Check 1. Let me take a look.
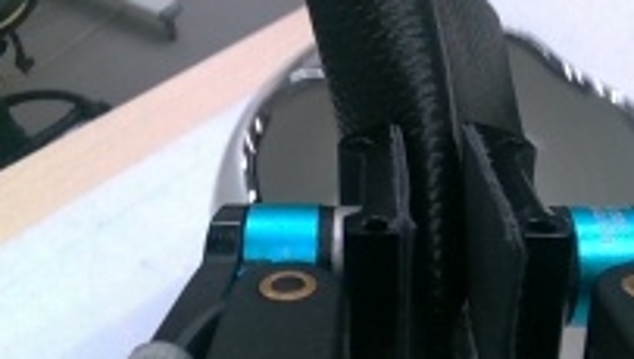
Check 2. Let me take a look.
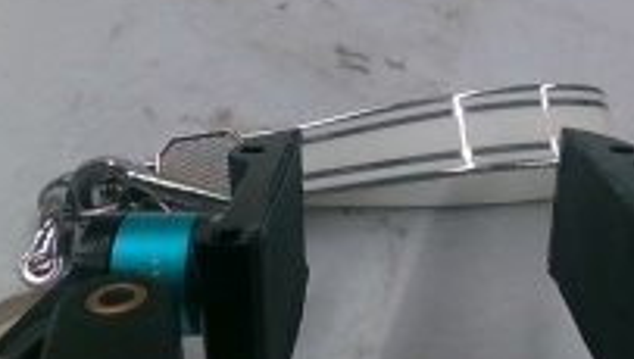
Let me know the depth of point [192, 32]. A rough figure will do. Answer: 15 centimeters
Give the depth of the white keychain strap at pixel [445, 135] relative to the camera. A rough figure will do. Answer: 13 centimeters
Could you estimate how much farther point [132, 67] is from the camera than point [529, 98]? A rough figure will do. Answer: 3 centimeters
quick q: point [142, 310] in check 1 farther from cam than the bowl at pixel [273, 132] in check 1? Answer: yes
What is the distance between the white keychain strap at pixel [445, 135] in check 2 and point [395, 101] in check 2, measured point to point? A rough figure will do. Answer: 2 centimeters
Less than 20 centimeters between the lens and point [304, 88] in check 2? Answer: yes
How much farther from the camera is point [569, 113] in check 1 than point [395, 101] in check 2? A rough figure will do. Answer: 6 centimeters
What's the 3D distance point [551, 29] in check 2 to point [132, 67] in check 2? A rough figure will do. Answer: 10 centimeters
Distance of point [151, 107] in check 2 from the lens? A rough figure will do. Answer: 15 centimeters
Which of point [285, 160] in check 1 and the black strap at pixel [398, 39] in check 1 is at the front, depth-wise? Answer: the black strap at pixel [398, 39] in check 1
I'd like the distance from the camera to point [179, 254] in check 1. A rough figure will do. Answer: 30 centimeters
